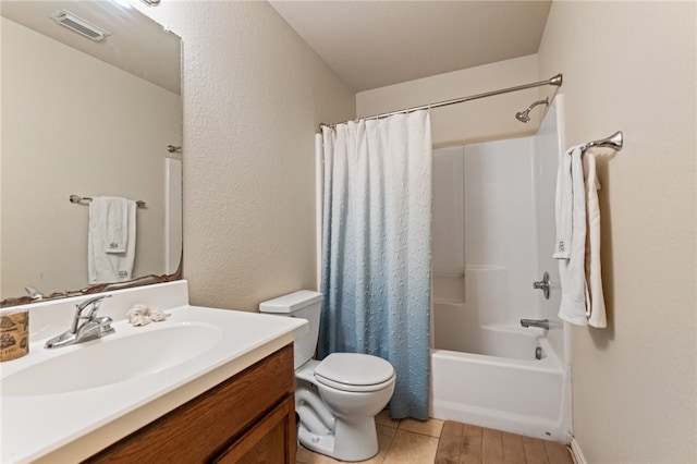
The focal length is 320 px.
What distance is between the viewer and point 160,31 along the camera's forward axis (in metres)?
1.20

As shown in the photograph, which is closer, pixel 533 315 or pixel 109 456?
pixel 109 456

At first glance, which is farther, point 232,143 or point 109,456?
point 232,143

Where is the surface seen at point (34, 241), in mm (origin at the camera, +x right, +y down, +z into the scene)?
(-836, 25, 844)

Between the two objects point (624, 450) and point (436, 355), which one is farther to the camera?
point (436, 355)

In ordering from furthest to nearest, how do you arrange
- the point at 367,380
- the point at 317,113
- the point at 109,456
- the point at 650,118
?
the point at 317,113 → the point at 367,380 → the point at 650,118 → the point at 109,456

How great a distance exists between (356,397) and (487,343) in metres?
1.40

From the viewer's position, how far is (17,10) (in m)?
0.84

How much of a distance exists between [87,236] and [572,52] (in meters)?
2.07

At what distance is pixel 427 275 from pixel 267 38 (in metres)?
1.60

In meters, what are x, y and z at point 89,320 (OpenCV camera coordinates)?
(-0.69, 0.24, 0.85)

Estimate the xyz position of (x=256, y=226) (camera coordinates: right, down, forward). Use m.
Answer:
(-0.47, -0.03, 1.63)

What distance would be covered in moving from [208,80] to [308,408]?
1711 millimetres

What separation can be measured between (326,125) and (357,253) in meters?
0.94

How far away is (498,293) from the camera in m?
2.45

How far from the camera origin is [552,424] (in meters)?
1.62

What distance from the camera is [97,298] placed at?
34.5 inches

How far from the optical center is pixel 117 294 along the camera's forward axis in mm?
1005

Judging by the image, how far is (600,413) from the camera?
1.21 meters

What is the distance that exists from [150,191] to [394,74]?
215 cm

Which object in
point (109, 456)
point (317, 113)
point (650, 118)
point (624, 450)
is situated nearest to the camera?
point (109, 456)

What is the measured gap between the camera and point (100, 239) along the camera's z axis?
0.99m

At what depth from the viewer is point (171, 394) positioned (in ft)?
1.92
